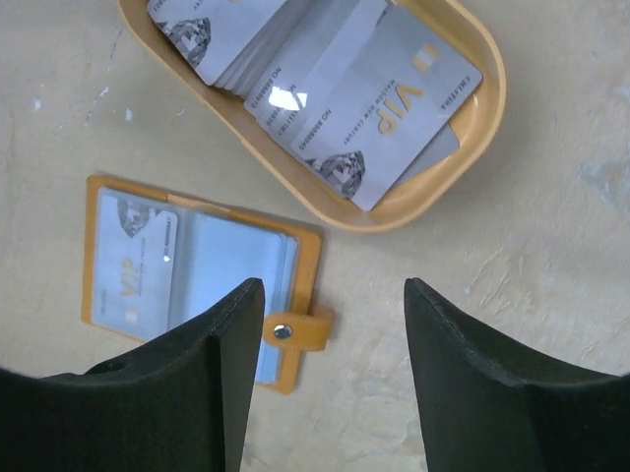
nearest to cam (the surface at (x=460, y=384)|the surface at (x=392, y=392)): the surface at (x=460, y=384)
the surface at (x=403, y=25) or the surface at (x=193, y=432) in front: the surface at (x=193, y=432)
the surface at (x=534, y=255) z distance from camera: 0.21 meters
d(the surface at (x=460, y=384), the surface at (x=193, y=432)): 0.05 meters
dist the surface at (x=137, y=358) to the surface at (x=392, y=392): 0.19 meters
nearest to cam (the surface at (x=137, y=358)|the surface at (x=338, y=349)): the surface at (x=137, y=358)
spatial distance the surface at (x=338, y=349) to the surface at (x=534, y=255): 0.12 meters
